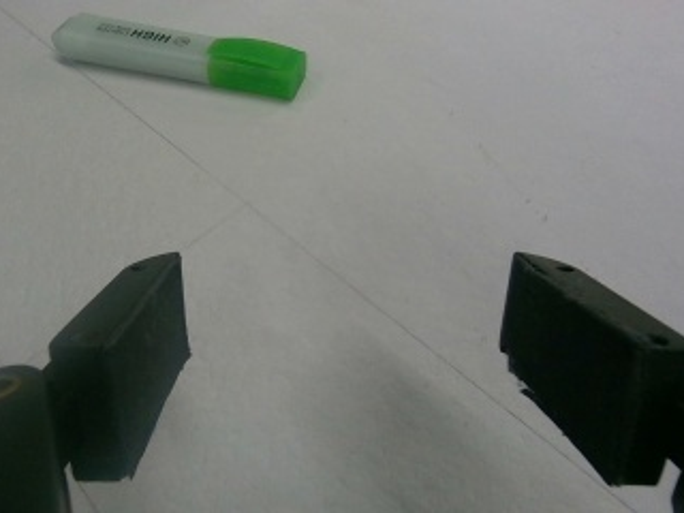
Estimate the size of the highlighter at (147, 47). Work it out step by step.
True span ≈ 12.0 cm
Opposite edges: (55, 30), (305, 76)
Span in the image = √((305 - 55)² + (76 - 30)²) = 254 px
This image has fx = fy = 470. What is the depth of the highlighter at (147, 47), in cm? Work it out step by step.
Distance = focal length · true span / span in the image = 470 · 12.0 / 254 = 22.2 cm
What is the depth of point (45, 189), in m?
0.178
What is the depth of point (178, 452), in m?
0.123
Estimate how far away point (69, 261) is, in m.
0.158
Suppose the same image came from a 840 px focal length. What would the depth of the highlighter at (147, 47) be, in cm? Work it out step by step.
Distance = focal length · true span / span in the image = 840 · 12.0 / 254 = 39.7 cm
